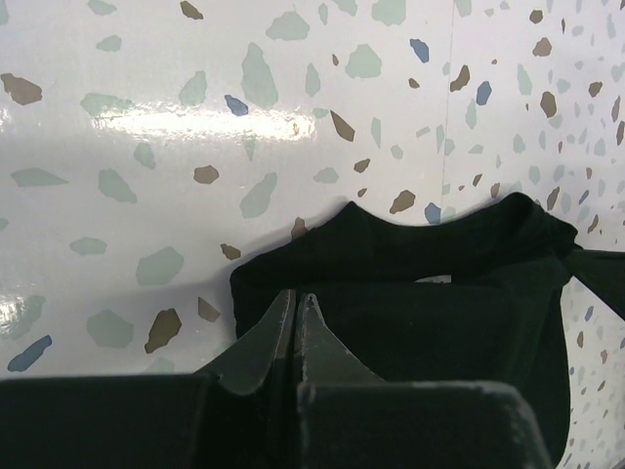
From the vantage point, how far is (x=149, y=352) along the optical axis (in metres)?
0.161

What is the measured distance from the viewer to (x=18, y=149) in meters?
0.127

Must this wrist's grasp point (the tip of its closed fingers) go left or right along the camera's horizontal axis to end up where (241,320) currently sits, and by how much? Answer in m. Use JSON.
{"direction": "left", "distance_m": 0.027}

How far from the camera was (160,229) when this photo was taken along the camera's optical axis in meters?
0.154

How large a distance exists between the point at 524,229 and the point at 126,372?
245 mm

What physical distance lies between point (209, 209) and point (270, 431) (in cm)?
11.7

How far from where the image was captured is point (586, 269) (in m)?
0.246

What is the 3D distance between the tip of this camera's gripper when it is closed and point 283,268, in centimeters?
3.3

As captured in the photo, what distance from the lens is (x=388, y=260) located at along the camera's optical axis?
0.209 m

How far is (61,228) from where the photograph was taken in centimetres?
13.7

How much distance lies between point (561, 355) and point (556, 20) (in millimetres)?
261

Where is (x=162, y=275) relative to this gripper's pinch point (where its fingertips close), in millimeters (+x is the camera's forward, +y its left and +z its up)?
(9, 57, 9)

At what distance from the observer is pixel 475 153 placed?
23.8 centimetres

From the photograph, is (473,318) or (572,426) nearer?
(473,318)

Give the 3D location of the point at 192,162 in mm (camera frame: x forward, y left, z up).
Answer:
(156, 52, 31)

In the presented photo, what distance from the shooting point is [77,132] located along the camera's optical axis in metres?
0.134

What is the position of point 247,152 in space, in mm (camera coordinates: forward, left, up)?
(166, 31, 37)

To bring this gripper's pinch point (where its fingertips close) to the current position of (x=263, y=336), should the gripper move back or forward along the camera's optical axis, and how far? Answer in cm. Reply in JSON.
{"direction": "back", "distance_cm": 5.1}

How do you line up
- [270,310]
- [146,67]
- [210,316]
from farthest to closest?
[210,316] > [146,67] > [270,310]

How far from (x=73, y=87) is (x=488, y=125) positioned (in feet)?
0.730

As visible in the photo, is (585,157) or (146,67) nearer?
(146,67)

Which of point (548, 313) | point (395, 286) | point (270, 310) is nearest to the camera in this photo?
point (270, 310)

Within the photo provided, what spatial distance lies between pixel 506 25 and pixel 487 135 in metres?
0.066

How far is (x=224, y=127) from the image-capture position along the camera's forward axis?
15.9 centimetres

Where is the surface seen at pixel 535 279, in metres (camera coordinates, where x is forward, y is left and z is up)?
(0.258, -0.148, -0.029)

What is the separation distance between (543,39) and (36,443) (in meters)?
0.318

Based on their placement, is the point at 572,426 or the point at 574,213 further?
the point at 572,426
